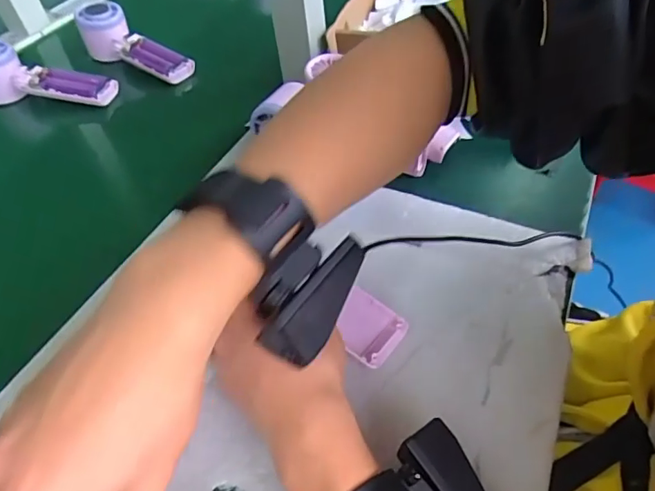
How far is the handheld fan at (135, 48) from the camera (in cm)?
62.7
